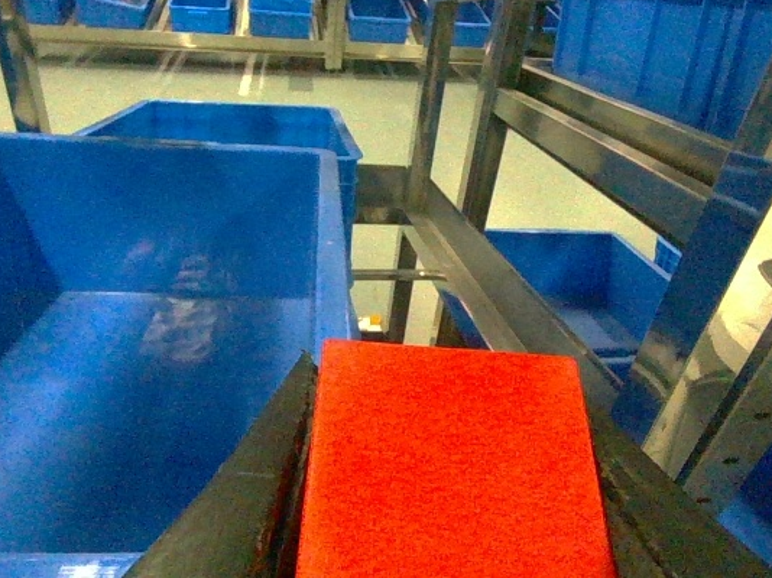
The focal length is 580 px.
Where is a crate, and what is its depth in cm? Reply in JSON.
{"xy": [109, 299], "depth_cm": 60.9}
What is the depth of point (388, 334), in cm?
126.1
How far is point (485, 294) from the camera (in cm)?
74.7
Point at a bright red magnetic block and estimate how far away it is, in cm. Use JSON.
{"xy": [453, 468], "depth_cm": 7.0}
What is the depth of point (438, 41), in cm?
93.2
